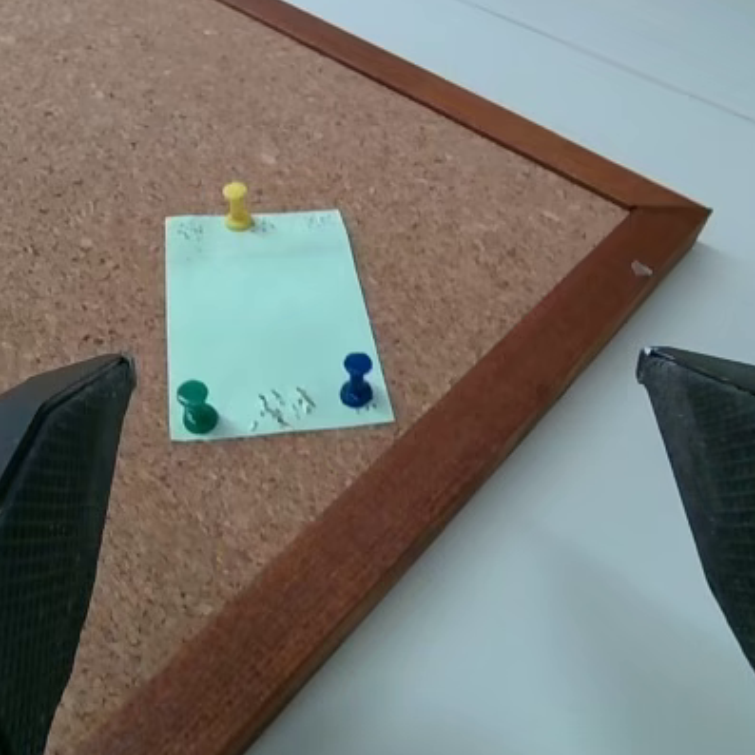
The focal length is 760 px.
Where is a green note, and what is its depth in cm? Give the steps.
Pixel: (265, 326)
Endpoints: (166, 329), (369, 321)
Size in pixels = sqrt((369 - 166)^2 + (329 - 321)^2) = 203 px
Actual size ≈ 5.1 cm
Distance from the camera = focal length * actual size / size in pixels = 760 * 5.1 / 203 = 19.1 cm
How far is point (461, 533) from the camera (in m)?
0.161
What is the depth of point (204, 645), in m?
0.133
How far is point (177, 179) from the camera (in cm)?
22.8
